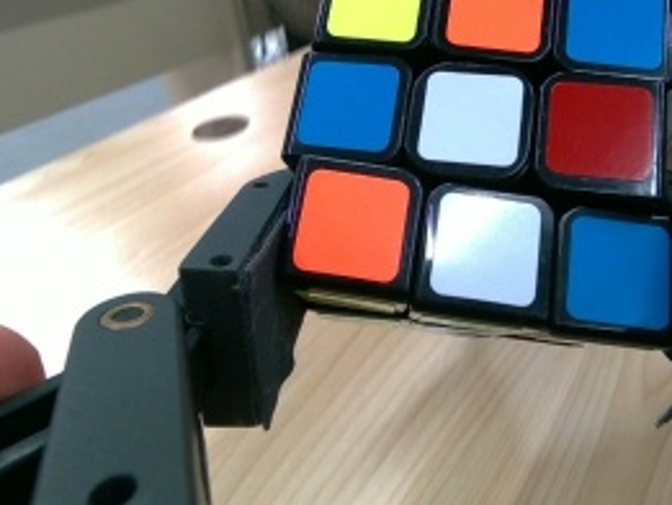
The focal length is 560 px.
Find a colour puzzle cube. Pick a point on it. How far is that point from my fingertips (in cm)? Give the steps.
Where the fingertips would meet: pixel (462, 230), depth: about 11.2 cm
Colour puzzle cube: pixel (482, 225), depth: about 8.8 cm
Ahead = object depth - fingertip depth = 8.8 - 11.2 = -2.4 cm
Right of the fingertips: about 0.1 cm
Down from the fingertips: about -0.2 cm
Total distance = sqrt(ahead^2 + right^2 + down^2) = sqrt((-2.4)^2 + 0.1^2 + (-0.2)^2) = 2.4 cm
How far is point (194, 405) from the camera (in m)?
0.058
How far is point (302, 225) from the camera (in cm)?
8.8
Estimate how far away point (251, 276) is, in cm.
7.4
